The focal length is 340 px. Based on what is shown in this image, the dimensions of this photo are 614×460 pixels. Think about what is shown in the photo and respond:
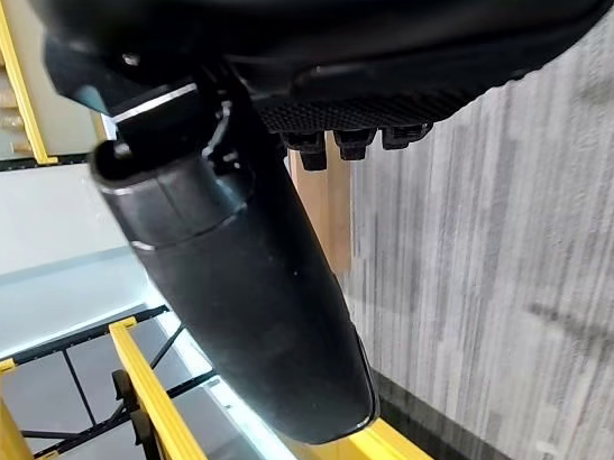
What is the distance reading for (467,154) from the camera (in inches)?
26.85

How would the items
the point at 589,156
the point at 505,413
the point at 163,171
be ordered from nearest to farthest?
the point at 163,171 < the point at 589,156 < the point at 505,413

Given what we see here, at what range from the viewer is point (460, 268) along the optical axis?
746 millimetres

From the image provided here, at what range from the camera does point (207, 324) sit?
0.241 ft

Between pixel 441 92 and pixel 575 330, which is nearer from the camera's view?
pixel 441 92

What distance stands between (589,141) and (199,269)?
65.4 cm

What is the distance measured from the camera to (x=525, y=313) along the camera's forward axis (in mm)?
647

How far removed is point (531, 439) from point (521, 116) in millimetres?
656

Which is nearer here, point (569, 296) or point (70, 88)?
point (70, 88)

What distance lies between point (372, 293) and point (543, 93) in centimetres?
63.8

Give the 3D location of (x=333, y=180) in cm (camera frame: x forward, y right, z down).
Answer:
(94.6, 7.6, -13.8)

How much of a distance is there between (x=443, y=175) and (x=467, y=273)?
0.725 feet

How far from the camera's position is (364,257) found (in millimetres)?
1001

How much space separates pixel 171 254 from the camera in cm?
6.5

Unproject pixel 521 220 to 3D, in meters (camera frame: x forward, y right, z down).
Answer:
(0.622, 0.399, -0.018)

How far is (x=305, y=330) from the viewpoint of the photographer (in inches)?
3.09

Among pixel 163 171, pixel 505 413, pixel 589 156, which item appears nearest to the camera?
pixel 163 171

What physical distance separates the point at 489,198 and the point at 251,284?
27.68 inches

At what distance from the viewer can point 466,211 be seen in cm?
70.9

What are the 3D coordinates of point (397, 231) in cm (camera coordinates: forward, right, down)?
(87.3, 23.7, 0.4)

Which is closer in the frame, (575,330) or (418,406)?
(575,330)

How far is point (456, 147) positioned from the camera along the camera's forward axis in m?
0.70

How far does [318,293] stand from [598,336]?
2.301ft
